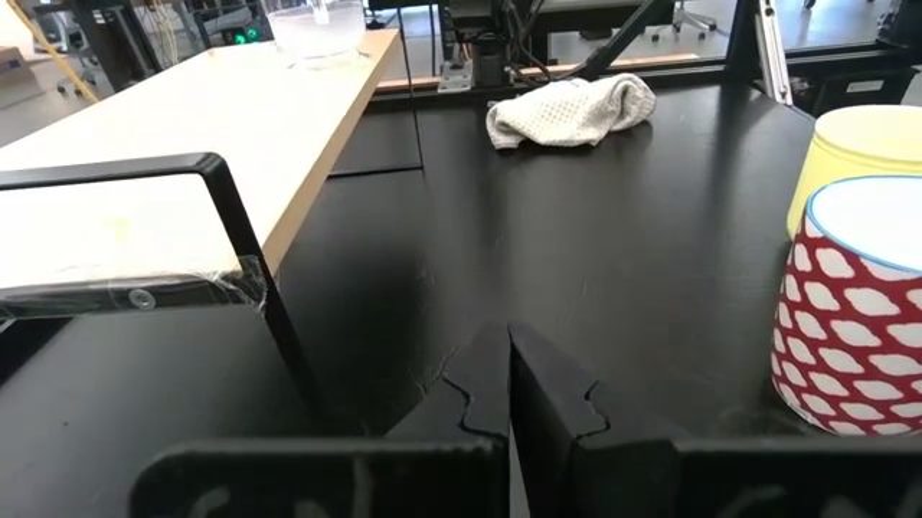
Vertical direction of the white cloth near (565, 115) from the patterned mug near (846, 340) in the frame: up
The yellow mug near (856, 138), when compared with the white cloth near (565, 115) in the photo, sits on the right.
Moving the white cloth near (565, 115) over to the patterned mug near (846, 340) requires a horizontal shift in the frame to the right.
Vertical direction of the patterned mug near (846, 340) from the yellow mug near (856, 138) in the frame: down
